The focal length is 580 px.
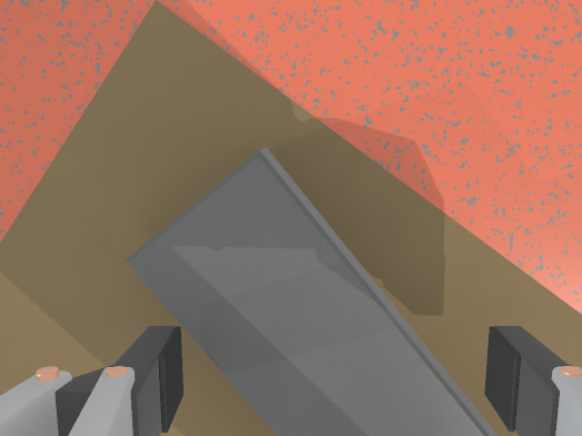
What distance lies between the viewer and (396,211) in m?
0.189

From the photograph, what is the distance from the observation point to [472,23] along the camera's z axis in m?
0.179

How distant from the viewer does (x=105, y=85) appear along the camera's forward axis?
0.187 m

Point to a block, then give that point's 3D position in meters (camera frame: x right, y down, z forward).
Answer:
(321, 347), at (0.009, 0.038, 0.169)

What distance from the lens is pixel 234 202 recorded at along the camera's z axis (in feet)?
0.537

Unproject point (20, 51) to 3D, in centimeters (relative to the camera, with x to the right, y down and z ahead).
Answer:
(-8.5, -5.2, 18.7)

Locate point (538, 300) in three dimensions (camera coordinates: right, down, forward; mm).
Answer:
(83, 28, 191)

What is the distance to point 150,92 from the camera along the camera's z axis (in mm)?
187

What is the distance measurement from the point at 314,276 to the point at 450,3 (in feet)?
0.307

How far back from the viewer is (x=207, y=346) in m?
0.170

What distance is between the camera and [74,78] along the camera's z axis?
7.38 inches

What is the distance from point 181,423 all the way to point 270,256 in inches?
3.10

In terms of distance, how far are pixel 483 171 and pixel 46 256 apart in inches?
5.78

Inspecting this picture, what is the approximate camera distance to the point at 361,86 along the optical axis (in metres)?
0.184

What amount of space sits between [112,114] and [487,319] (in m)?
0.140
